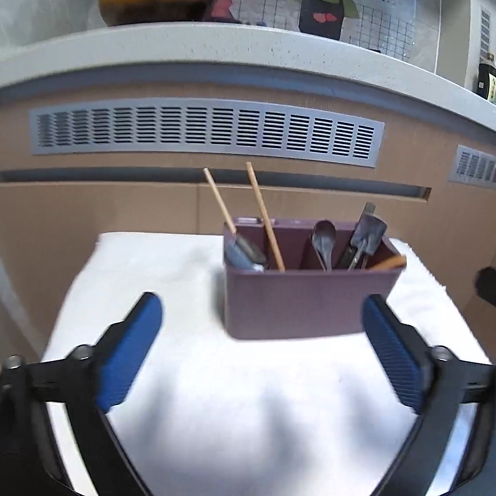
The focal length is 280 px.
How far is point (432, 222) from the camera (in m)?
0.51
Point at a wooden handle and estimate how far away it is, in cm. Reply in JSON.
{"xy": [268, 228], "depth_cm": 29.2}
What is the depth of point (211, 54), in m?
0.30
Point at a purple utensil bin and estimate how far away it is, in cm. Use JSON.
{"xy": [295, 303], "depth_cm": 25.4}
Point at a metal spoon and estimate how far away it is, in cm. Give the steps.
Position in the image: (323, 232)
Endpoints: (320, 261), (326, 220)
Span in the image = √((326 − 320)² + (261 − 220)²) = 41 px
Real span ≈ 4.6 cm
Depth = focal length × real span / span in the image = 280 × 4.6 / 41 = 31.4 cm
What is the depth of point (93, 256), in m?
0.37
